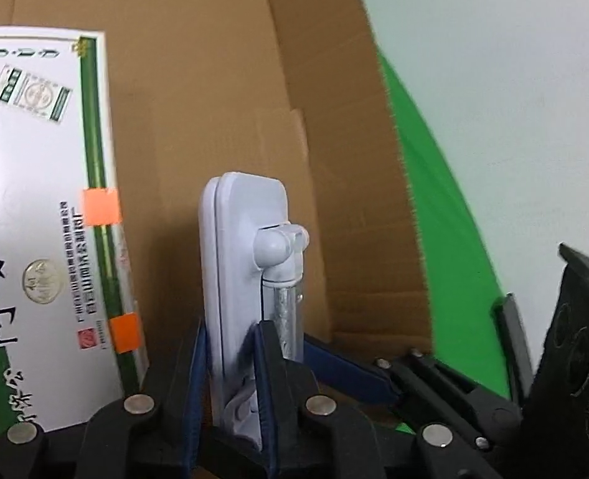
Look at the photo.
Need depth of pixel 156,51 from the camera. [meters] 0.166 m
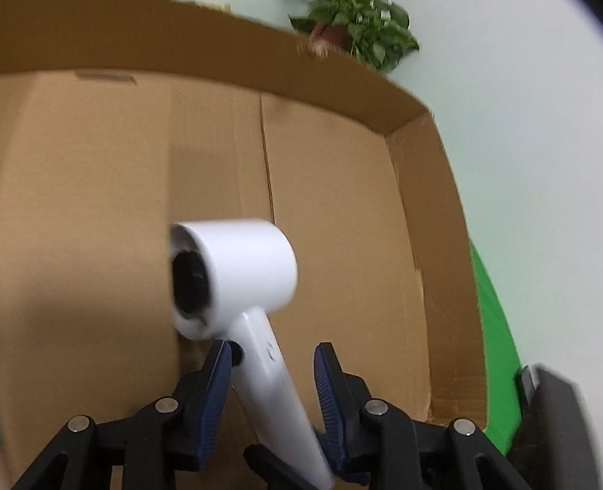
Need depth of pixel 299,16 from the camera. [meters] 0.820 m
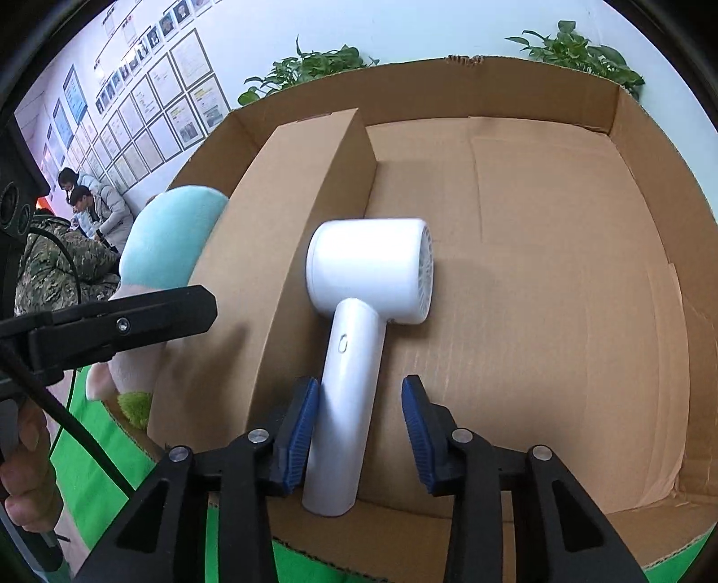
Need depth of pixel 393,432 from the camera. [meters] 0.127 m
